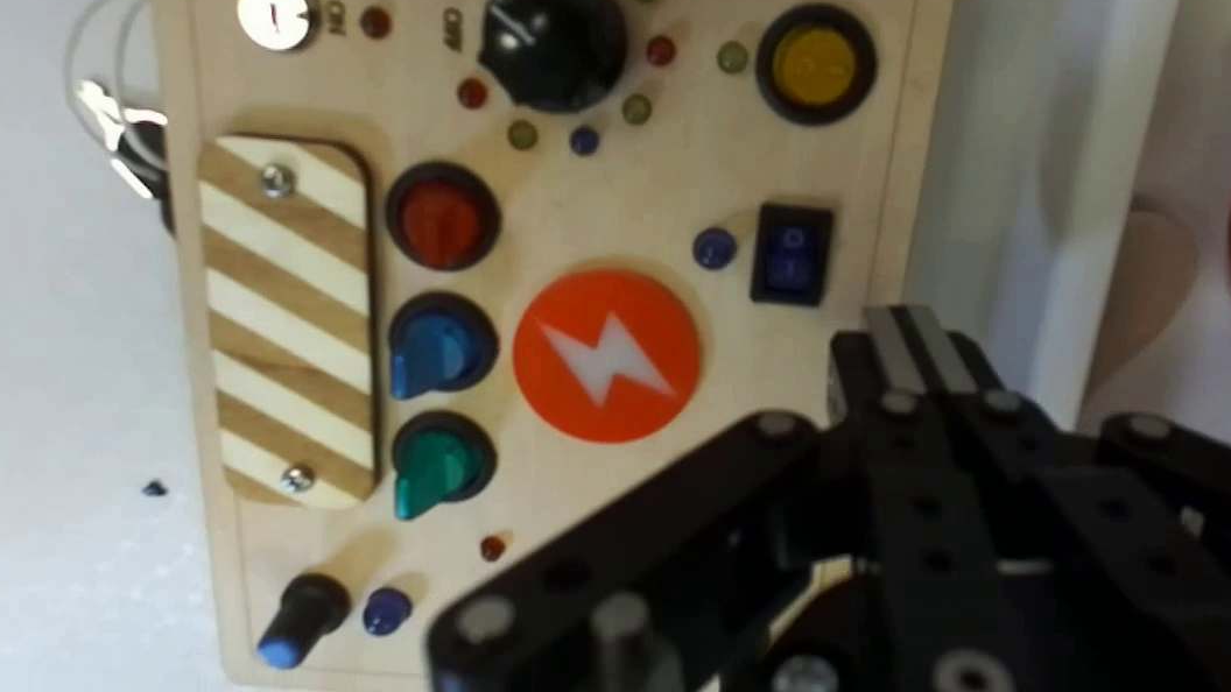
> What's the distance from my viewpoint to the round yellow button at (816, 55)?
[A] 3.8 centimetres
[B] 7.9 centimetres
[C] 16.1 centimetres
C
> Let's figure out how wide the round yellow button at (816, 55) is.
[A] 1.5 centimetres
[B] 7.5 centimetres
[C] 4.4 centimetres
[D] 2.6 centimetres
A
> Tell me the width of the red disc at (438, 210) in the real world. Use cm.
1.6 centimetres
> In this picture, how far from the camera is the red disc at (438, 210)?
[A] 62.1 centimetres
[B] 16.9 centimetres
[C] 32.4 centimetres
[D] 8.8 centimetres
B
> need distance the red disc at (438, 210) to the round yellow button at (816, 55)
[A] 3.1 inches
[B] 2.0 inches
A
